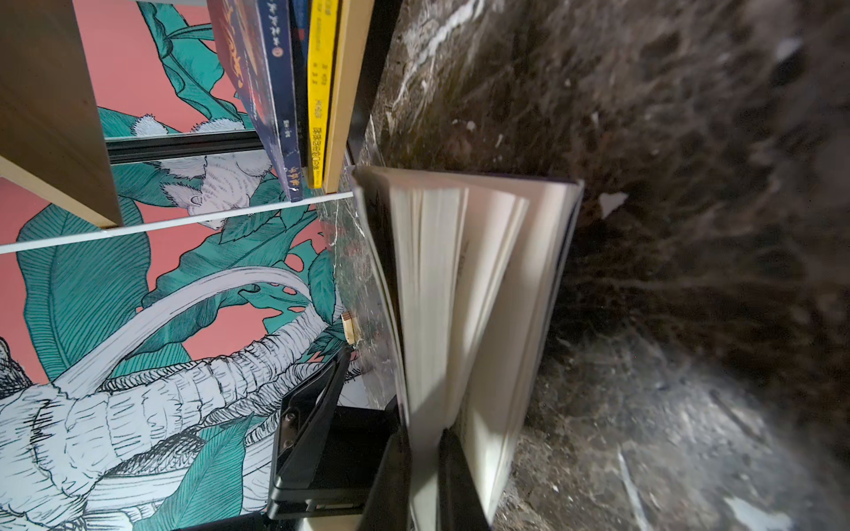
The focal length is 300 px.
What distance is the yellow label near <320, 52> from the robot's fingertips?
About 6.8 inches.
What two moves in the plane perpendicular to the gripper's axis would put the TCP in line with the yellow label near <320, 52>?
Left 2.1 inches, then up 4.5 inches.
